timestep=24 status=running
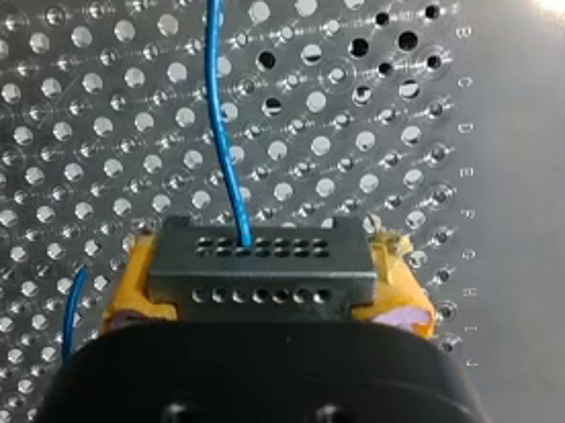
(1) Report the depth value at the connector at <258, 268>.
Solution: 11.6 centimeters.
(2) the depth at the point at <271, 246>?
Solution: 12.2 centimeters.
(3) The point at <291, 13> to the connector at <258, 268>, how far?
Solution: 18.1 centimeters.
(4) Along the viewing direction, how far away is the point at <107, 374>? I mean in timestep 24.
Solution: 7.9 centimeters.
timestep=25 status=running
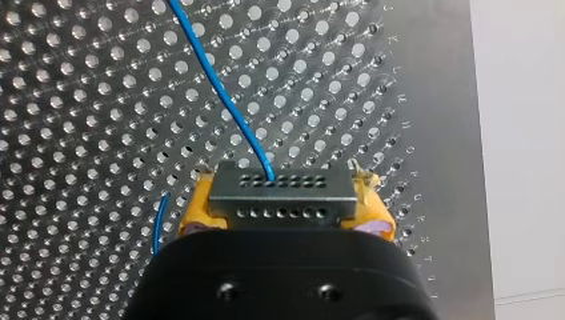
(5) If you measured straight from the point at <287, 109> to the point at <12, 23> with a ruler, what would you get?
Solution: 20.3 centimeters.
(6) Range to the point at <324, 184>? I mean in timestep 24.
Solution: 30.3 centimeters.
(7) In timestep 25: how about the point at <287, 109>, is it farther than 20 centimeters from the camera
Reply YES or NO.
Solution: YES.
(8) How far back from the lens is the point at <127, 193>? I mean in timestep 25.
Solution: 32.8 centimeters.
